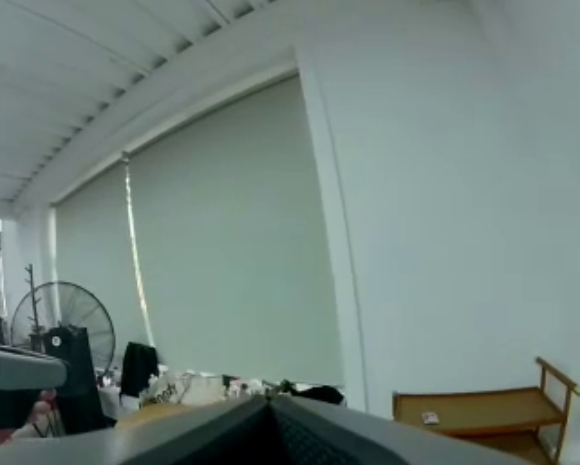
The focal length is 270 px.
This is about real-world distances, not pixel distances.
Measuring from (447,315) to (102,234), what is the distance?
9.406ft

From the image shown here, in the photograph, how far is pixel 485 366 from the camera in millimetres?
1024

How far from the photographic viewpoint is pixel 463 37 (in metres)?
1.19

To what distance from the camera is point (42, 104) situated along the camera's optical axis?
1705 mm

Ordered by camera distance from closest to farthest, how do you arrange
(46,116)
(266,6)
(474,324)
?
(474,324) → (266,6) → (46,116)

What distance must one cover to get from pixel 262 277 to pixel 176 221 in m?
0.83

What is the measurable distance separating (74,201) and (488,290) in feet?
12.42

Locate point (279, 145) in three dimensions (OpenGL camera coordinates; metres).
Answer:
(-0.063, 0.533, -1.651)

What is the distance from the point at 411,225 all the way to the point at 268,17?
164.9cm

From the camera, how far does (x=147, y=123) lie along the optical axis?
1.98 m

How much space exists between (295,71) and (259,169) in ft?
2.20

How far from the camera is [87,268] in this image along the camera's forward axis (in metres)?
2.44

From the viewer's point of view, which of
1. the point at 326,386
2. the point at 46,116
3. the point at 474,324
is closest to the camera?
the point at 474,324

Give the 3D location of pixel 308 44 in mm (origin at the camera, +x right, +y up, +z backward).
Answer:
(122, 1153, -1526)

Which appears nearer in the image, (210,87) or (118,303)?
(210,87)

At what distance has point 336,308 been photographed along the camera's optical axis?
1430 millimetres

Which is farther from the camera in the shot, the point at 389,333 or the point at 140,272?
the point at 140,272

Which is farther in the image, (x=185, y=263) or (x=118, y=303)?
(x=118, y=303)

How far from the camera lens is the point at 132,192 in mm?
2166

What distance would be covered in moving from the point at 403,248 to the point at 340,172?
1.626 ft

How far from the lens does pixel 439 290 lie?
45.51 inches

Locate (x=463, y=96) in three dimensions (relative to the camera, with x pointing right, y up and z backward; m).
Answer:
(0.860, 0.683, -1.189)

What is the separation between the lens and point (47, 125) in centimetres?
199.6
